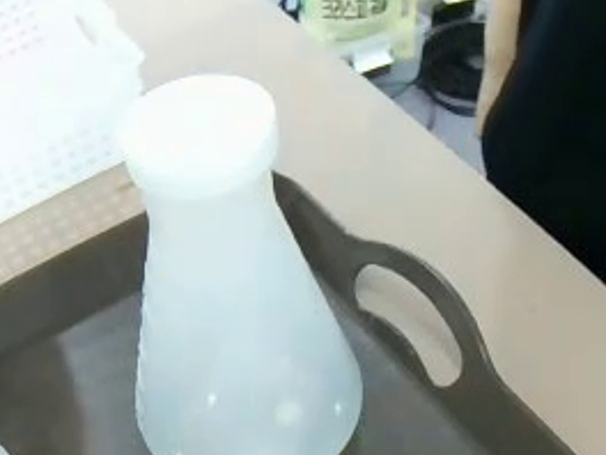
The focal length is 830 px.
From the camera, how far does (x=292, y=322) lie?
31.8cm

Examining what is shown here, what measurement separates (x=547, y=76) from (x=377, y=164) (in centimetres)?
11.7

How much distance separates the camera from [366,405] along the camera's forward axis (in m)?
0.389

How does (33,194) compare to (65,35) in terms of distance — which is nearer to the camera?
(33,194)

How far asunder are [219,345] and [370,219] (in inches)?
7.79

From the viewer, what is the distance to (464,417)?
14.66 inches

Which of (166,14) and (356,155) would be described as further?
(166,14)

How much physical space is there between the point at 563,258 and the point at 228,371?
226 millimetres

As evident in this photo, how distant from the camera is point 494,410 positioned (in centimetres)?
36.0

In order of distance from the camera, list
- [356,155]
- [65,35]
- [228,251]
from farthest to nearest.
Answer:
[65,35], [356,155], [228,251]

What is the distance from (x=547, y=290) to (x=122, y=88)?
27.6 cm

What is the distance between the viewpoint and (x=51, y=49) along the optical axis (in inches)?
25.86

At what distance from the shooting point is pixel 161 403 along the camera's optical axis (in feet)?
1.091

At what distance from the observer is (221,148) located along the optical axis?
0.257 m

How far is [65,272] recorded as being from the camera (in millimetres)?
442

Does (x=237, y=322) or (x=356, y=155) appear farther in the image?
(x=356, y=155)

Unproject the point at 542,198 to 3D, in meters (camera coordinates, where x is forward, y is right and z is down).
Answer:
(0.526, 0.154, -0.021)

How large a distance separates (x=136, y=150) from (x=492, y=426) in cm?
20.5

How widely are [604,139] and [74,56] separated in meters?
0.393

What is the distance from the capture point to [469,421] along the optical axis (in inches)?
14.59

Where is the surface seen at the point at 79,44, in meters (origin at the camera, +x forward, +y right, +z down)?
(0.602, -0.168, -0.138)

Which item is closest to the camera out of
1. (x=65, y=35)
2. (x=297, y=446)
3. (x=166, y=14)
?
(x=297, y=446)

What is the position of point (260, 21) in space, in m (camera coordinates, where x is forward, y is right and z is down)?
(0.663, -0.037, -0.166)
